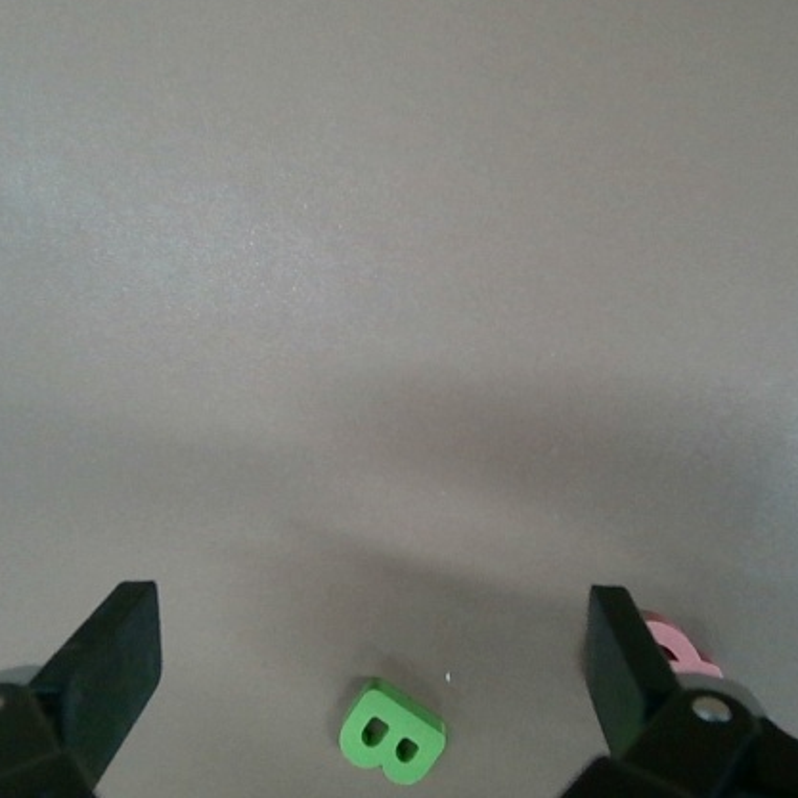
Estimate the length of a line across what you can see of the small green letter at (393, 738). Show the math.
True span ~ 3.2 cm
Opposite edges: (351, 710), (432, 764)
Span in the image = sqrt((432 - 351)**2 + (764 - 710)**2) = 97 px
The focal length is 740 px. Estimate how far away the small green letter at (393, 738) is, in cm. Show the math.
Depth = focal length * true span / span in the image = 740 * 3.2 / 97 = 24.4 cm
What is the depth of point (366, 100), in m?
0.24
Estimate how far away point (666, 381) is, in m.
0.24
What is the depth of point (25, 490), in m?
0.25
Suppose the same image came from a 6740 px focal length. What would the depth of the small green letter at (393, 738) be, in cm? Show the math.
Depth = focal length * true span / span in the image = 6740 * 3.2 / 97 = 222.4 cm
